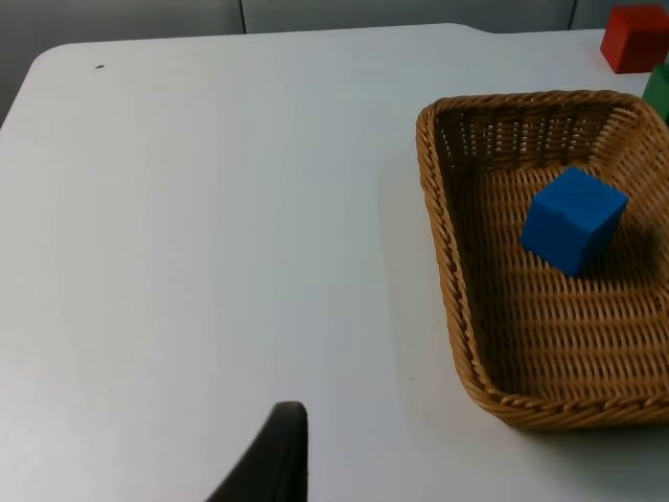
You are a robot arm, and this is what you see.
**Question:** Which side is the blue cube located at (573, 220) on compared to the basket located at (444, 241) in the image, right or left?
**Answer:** Right.

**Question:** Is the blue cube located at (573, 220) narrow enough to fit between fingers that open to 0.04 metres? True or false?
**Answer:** False.

